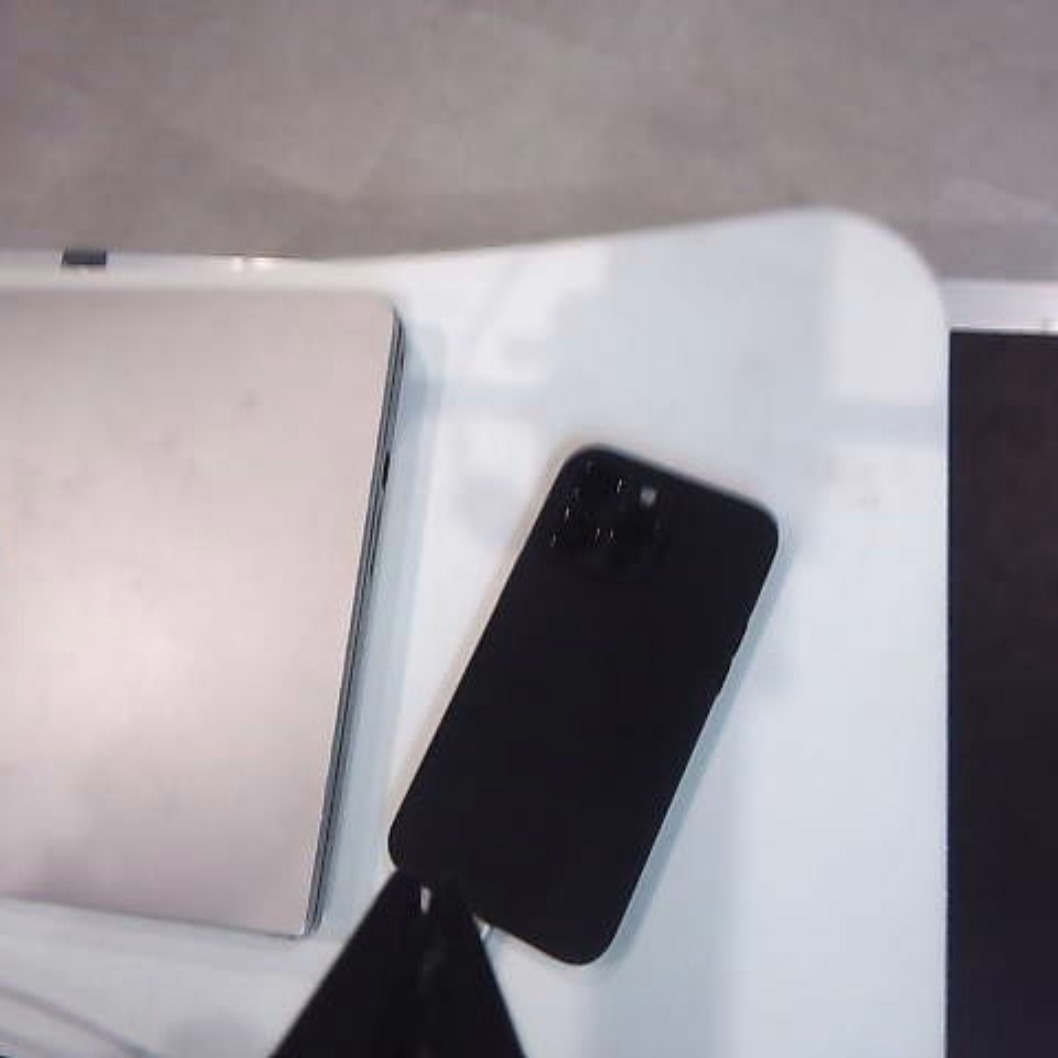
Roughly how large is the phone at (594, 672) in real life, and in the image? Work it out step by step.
Physical span ≈ 16.1 cm
Opposite edges: (485, 920), (682, 477)
Apparent span = √((682 - 485)² + (920 - 477)²) = 485 px
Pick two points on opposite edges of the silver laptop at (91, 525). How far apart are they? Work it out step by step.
Physical span ≈ 23.3 cm
Opposite edges: (65, 903), (108, 281)
Apparent span = √((108 - 65)² + (903 - 281)²) = 623 px
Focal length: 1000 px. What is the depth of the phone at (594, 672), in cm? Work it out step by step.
Distance = focal length · physical span / apparent span = 1000 · 16.1 / 485 = 33.2 cm
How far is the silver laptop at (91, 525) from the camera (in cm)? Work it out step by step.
Distance = focal length · physical span / apparent span = 1000 · 23.3 / 623 = 37.4 cm
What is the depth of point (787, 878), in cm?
31.7
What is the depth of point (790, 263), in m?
0.37
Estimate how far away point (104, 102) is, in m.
1.34
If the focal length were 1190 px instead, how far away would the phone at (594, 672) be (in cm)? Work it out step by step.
Distance = focal length · physical span / apparent span = 1190 · 16.1 / 485 = 39.5 cm
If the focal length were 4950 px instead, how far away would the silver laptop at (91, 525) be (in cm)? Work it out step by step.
Distance = focal length · physical span / apparent span = 4950 · 23.3 / 623 = 185.1 cm
